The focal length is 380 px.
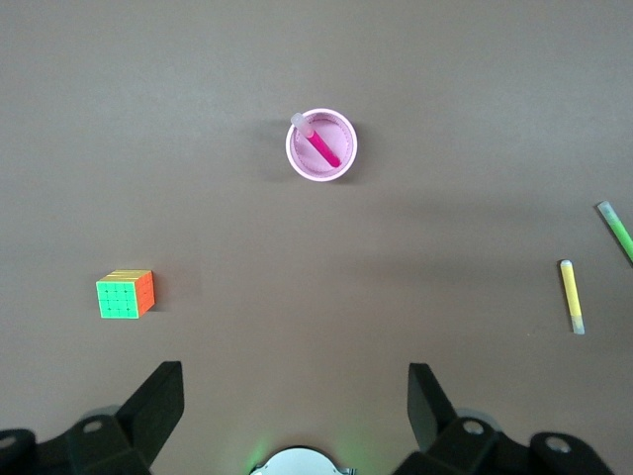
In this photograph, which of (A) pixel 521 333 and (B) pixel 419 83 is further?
(A) pixel 521 333

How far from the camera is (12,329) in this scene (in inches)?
25.82

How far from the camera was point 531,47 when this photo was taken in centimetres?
53.3

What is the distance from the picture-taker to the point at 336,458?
702 millimetres

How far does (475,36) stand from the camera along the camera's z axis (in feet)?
1.743

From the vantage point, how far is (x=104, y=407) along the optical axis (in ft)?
2.264

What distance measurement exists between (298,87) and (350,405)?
533 mm

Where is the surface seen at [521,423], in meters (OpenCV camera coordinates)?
(0.358, 0.321, 0.672)

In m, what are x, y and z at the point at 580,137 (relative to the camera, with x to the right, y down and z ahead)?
(0.384, -0.154, 0.559)

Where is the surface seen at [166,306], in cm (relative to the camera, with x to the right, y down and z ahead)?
(-25.6, 10.8, 64.1)

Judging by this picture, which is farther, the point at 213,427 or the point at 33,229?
the point at 213,427

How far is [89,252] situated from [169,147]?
0.222 meters

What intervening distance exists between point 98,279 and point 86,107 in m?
0.272

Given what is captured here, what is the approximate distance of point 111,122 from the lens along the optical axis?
573 mm

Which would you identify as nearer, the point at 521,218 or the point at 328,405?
the point at 521,218

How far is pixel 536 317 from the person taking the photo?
627mm

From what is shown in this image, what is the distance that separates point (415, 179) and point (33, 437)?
547mm

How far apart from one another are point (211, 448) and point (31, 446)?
70.3 cm

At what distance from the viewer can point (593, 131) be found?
55.6 cm

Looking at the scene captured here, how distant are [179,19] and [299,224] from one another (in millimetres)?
338

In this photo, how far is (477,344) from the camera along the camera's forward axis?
2.102 ft

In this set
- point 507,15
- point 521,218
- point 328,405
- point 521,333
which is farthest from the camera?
point 328,405

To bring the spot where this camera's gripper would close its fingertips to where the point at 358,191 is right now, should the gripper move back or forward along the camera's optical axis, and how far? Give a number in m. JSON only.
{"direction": "forward", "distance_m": 0.423}

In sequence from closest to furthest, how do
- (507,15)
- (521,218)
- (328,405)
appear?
1. (507,15)
2. (521,218)
3. (328,405)

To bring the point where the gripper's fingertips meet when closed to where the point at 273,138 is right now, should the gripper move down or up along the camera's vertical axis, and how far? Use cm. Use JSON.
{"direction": "up", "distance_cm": 21.7}

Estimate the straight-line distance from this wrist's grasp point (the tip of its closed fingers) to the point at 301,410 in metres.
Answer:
0.569

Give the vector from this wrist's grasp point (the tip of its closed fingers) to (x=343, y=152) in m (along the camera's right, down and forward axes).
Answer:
(0.046, -0.192, 0.397)
